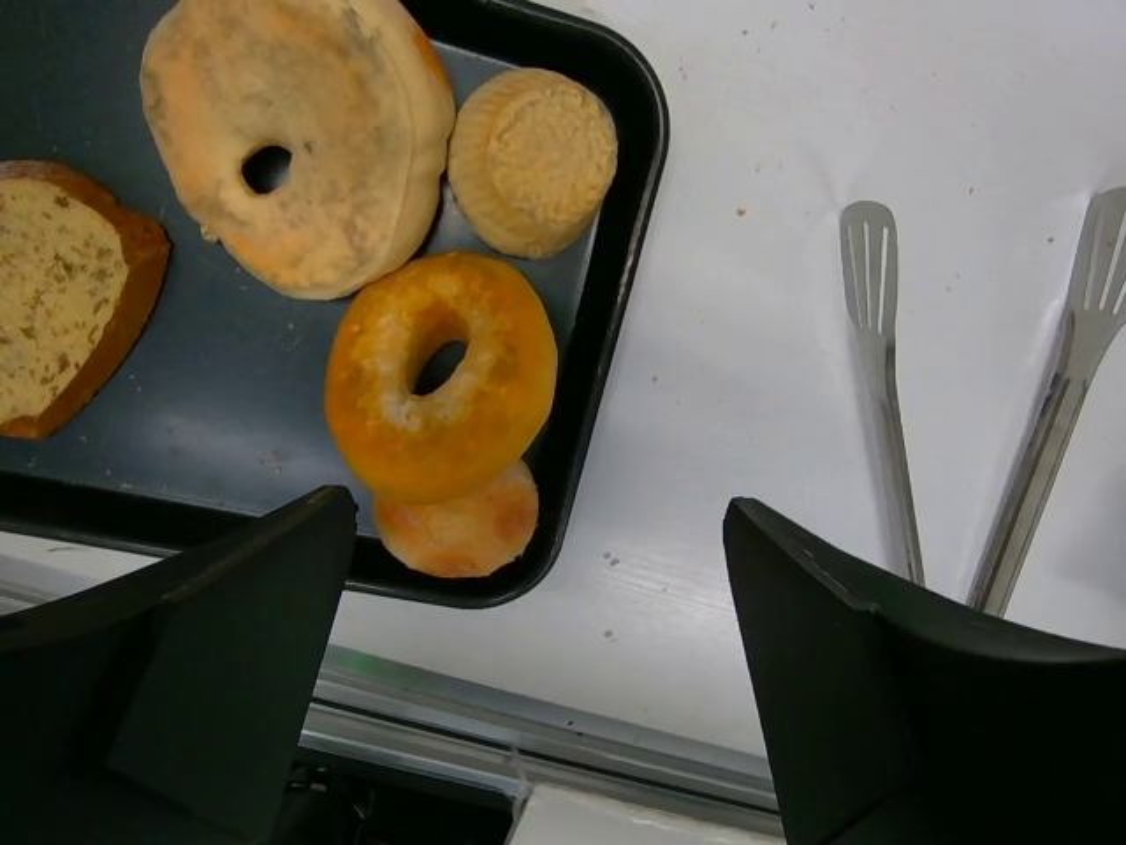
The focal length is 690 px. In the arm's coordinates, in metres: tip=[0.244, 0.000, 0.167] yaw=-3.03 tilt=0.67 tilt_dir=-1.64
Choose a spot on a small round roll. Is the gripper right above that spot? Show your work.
Small round roll: pixel (463, 537)
Where the gripper would land: (509, 418)
Error right in the picture ≈ -0.017 m
Error up in the picture ≈ -0.054 m
Picture right, in the arm's axes = (cos(yaw), sin(yaw)) = (cos(-3.03), sin(-3.03)) = (-0.994, -0.111)
Picture up, in the arm's axes = (-sin(yaw), cos(yaw)) = (0.111, -0.994)
Move = error right × picture right + error up × picture up = -0.017 × (-0.994, -0.111) + (-0.054) × (0.111, -0.994) = (0.011, 0.056) m
New position = tip + move = (0.244, 0.000) + (0.011, 0.056) = (0.255, 0.056) m
Length of the move = √(0.011² + 0.056²) = 0.057 m
Lined up (within 0.02 m)? 0.057 ≥ 0.02, so no
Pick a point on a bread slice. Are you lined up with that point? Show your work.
Bread slice: pixel (83, 259)
Where the gripper would land: (509, 418)
Error right in the picture ≈ -0.150 m
Error up in the picture ≈ 0.054 m
Picture right, in the arm's axes = (cos(yaw), sin(yaw)) = (cos(-3.03), sin(-3.03)) = (-0.994, -0.111)
Picture up, in the arm's axes = (-sin(yaw), cos(yaw)) = (0.111, -0.994)
Move = error right × picture right + error up × picture up = -0.150 × (-0.994, -0.111) + 0.054 × (0.111, -0.994) = (0.155, -0.037) m
New position = tip + move = (0.244, 0.000) + (0.155, -0.037) = (0.399, -0.037) m
Length of the move = √(0.155² + (-0.037)²) = 0.159 m
Lined up (within 0.02 m)? 0.159 ≥ 0.02, so no
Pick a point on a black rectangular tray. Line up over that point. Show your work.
Black rectangular tray: pixel (204, 435)
Where the gripper would land: (509, 418)
Error right in the picture ≈ -0.125 m
Error up in the picture ≈ -0.018 m
Picture right, in the arm's axes = (cos(yaw), sin(yaw)) = (cos(-3.03), sin(-3.03)) = (-0.994, -0.111)
Picture up, in the arm's axes = (-sin(yaw), cos(yaw)) = (0.111, -0.994)
Move = error right × picture right + error up × picture up = -0.125 × (-0.994, -0.111) + (-0.018) × (0.111, -0.994) = (0.122, 0.032) m
New position = tip + move = (0.244, 0.000) + (0.122, 0.032) = (0.366, 0.032) m
Length of the move = √(0.122² + 0.032²) = 0.126 m
Lined up already (within 0.02 m)? 0.126 ≥ 0.02, so no
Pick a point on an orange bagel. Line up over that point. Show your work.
Orange bagel: pixel (419, 449)
Where the gripper would land: (509, 418)
Error right in the picture ≈ -0.030 m
Error up in the picture ≈ -0.010 m
Picture right, in the arm's axes = (cos(yaw), sin(yaw)) = (cos(-3.03), sin(-3.03)) = (-0.994, -0.111)
Picture up, in the arm's axes = (-sin(yaw), cos(yaw)) = (0.111, -0.994)
Move = error right × picture right + error up × picture up = -0.030 × (-0.994, -0.111) + (-0.010) × (0.111, -0.994) = (0.029, 0.013) m
New position = tip + move = (0.244, 0.000) + (0.029, 0.013) = (0.273, 0.013) m
Length of the move = √(0.029² + 0.013²) = 0.032 m
Lined up already (within 0.02 m)? 0.032 ≥ 0.02, so no
